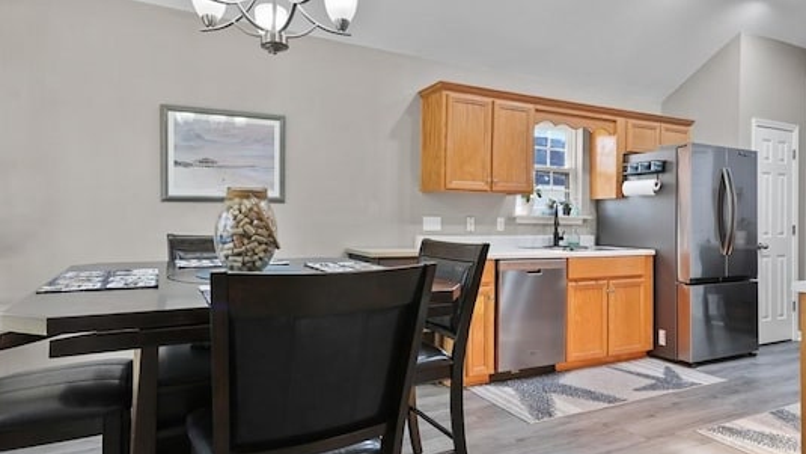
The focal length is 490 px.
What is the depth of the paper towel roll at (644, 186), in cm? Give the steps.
Edge pixels: (621, 188), (661, 187)
True size ≈ 34.4 cm
Apparent size = √((661 - 621)² + (188 - 187)²) = 40 px
Distance = focal length × true size / apparent size = 490 × 34.4 / 40 = 421.4 cm
